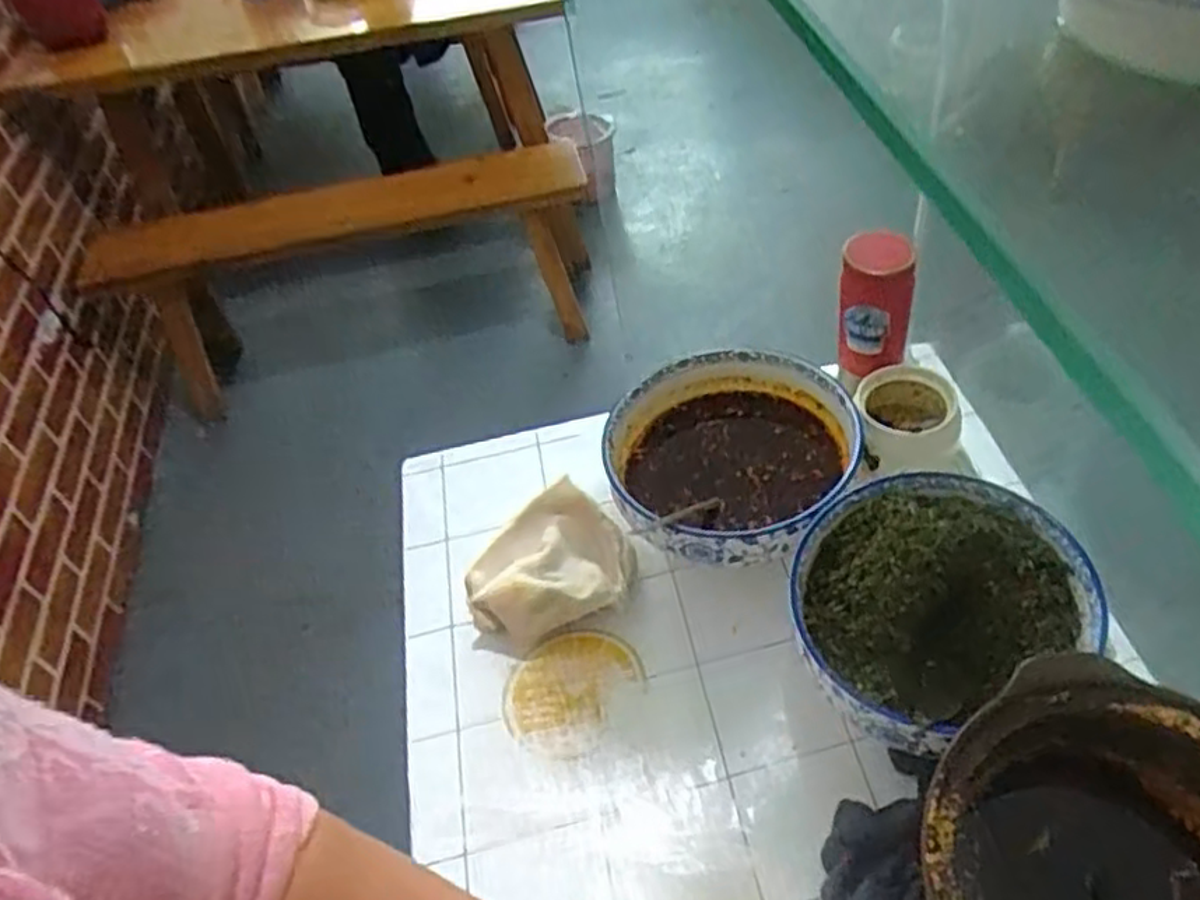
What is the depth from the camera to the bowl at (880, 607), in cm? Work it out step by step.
Edges: (819, 682), (1066, 527)
Physical span across the view ≈ 23.5 cm
Span in pixels = √((1066 - 819)² + (682 - 527)²) = 292 px
Focal length ≈ 870 px
Distance = focal length · physical span / span in pixels = 870 · 23.5 / 292 = 70.0 cm
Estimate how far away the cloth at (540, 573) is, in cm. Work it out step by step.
Edges: (482, 632), (608, 514)
Physical span across the view ≈ 15.7 cm
Span in pixels = √((608 - 482)² + (632 - 514)²) = 173 px
Distance = focal length · physical span / span in pixels = 870 · 15.7 / 173 = 79.0 cm
